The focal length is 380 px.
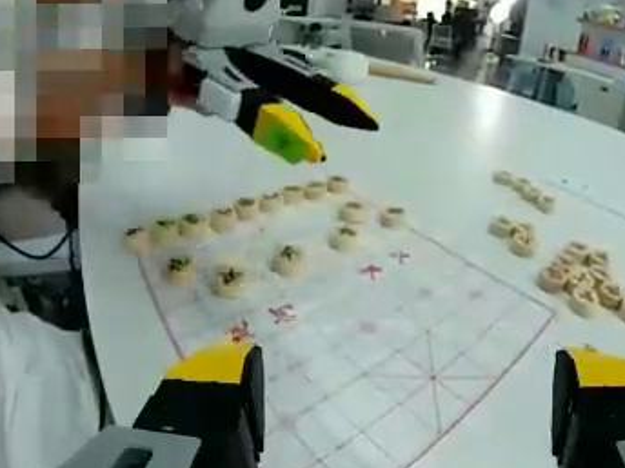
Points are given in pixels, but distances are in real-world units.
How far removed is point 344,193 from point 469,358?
25.4cm

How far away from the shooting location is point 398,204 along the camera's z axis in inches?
16.60

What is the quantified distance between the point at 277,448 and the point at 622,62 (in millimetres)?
4166

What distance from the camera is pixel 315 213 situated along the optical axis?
1.320 ft

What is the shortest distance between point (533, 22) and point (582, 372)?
5.503m

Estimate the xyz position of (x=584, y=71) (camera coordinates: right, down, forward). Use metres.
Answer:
(2.453, -1.463, 2.625)

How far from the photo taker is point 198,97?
254mm

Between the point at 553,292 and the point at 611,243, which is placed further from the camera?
the point at 611,243

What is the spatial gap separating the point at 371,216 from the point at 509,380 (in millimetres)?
226

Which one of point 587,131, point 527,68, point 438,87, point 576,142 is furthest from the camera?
point 527,68

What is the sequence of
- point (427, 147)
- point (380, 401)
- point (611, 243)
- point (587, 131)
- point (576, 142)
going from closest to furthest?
point (380, 401)
point (611, 243)
point (427, 147)
point (576, 142)
point (587, 131)

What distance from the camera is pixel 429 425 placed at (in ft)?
0.651

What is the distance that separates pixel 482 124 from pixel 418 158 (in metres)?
0.291

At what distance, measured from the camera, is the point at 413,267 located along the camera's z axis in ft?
1.070

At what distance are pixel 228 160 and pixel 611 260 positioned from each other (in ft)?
1.603

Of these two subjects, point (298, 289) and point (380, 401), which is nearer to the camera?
point (380, 401)

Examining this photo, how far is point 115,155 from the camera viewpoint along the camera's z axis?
52.0cm

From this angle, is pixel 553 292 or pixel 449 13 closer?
pixel 553 292

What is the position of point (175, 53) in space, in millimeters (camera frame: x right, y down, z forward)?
(-119, -138, 273)

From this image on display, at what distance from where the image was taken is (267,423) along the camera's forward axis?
0.204 metres

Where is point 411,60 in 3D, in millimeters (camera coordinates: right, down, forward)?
(426, -780, 1554)

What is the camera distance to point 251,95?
9.42 inches

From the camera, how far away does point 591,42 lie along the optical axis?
2746 millimetres
